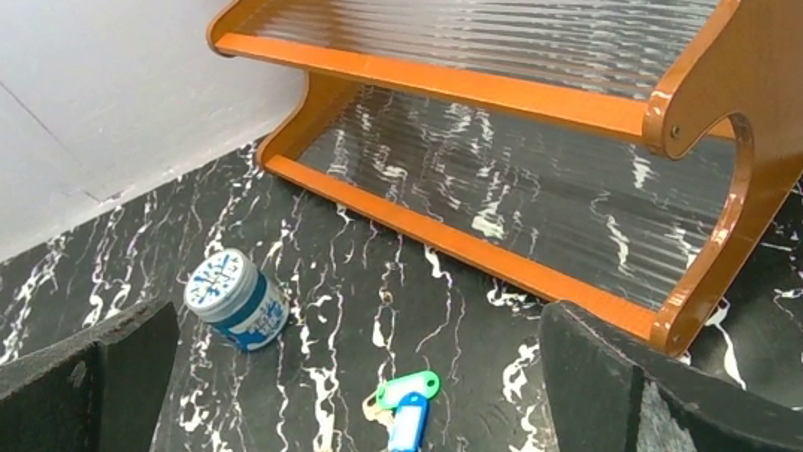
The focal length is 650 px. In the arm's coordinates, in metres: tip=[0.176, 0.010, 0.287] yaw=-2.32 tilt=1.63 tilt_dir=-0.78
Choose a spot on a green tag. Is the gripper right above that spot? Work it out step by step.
Green tag: at (421, 384)
Where the gripper would land: below the image
Error right in the image: about -0.105 m
Error up in the image: about 0.157 m
Image right, in the arm's axes = (cos(yaw), sin(yaw)) = (cos(-2.32), sin(-2.32)) = (-0.681, -0.732)
Image up, in the arm's axes = (-sin(yaw), cos(yaw)) = (0.732, -0.681)
Move = error right * image right + error up * image up = -0.105 * (-0.681, -0.732) + 0.157 * (0.732, -0.681) = (0.186, -0.030) m
Target = tip + move = (0.176, 0.010) + (0.186, -0.030) = (0.362, -0.020) m
Distance to move = sqrt(0.186^2 + (-0.030)^2) = 0.188 m
Lined up (within 0.02 m)? 0.188 >= 0.02, so no
